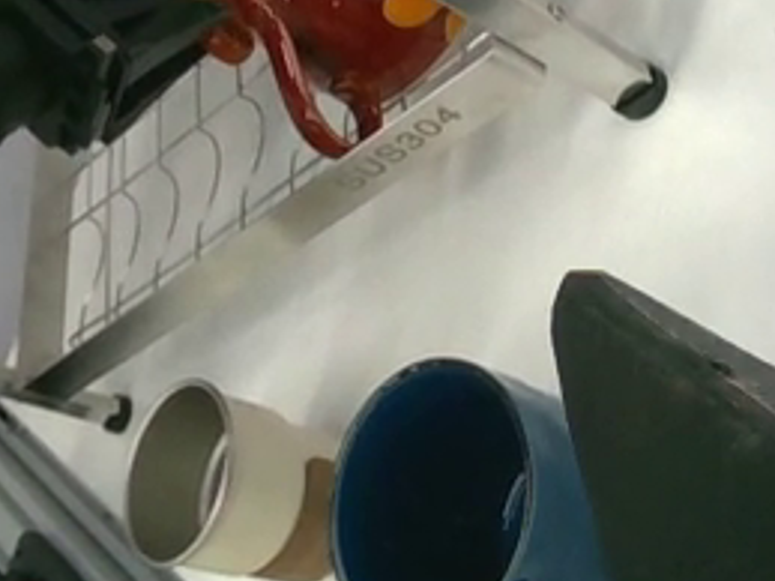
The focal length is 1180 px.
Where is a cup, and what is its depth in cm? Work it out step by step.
Pixel: (228, 483)
Endpoints: (221, 570), (245, 401)
Span in the image = sqrt((245 - 221)^2 + (570 - 401)^2) = 171 px
Real span: about 6.7 cm
Distance from the camera = focal length * real span / span in the image = 1180 * 6.7 / 171 = 46.2 cm
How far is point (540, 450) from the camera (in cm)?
34.3
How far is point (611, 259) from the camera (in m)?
0.450
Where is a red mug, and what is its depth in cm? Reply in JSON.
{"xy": [342, 25], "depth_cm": 48.5}
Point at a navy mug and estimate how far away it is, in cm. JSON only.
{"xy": [462, 519], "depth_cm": 42.5}
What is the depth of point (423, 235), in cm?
54.5
